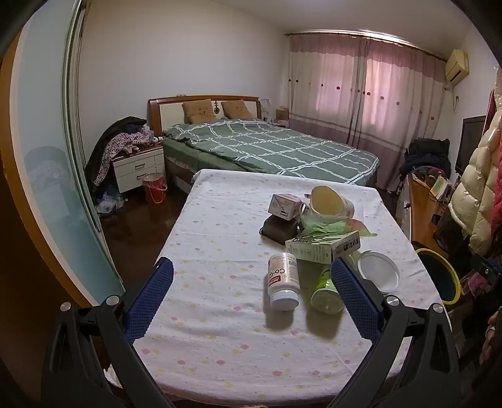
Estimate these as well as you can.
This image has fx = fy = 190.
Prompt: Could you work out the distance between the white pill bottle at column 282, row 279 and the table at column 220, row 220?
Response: 225 mm.

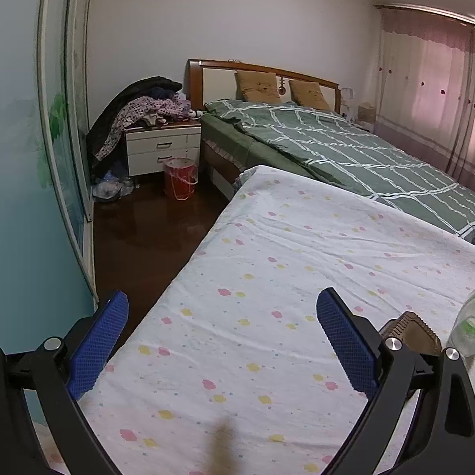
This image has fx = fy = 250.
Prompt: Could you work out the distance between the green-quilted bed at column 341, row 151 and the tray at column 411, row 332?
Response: 1455 mm.

